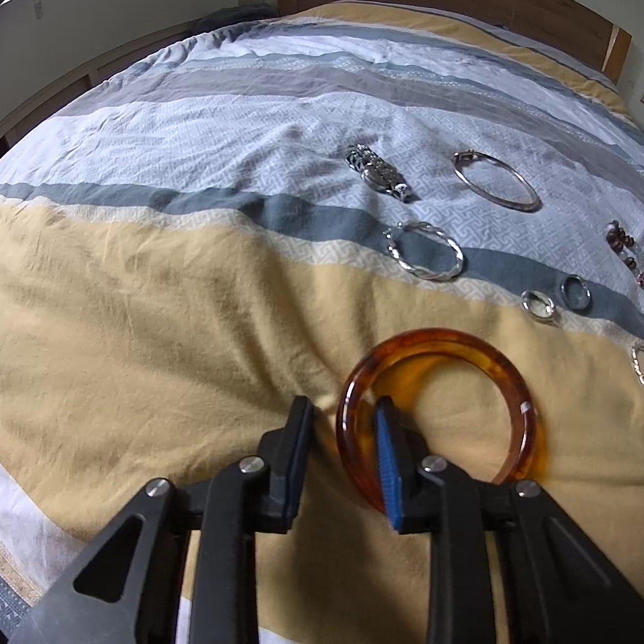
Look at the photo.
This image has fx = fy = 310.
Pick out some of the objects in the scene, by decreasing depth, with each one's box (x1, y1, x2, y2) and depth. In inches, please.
- silver ring: [452, 150, 541, 212]; 7.7 in
- silver ring: [384, 220, 465, 282]; 5.5 in
- silver ring: [521, 290, 556, 323]; 5.2 in
- amber bangle: [336, 328, 536, 512]; 3.9 in

